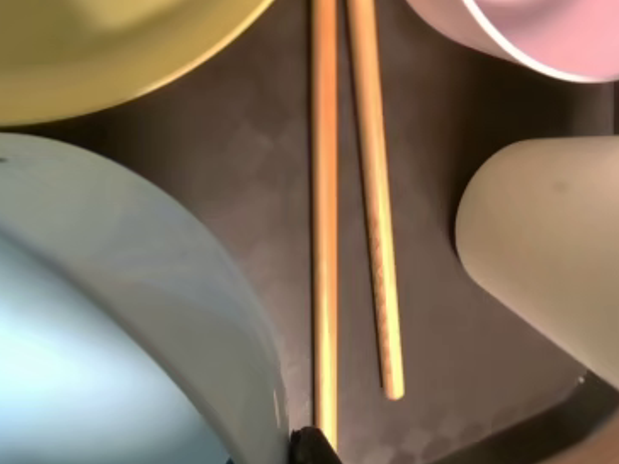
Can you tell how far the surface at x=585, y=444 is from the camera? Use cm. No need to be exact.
25 cm.
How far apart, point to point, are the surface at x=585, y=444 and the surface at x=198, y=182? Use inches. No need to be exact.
8 in.
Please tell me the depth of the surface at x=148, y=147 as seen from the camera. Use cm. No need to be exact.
16 cm.
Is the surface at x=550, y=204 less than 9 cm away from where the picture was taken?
No.
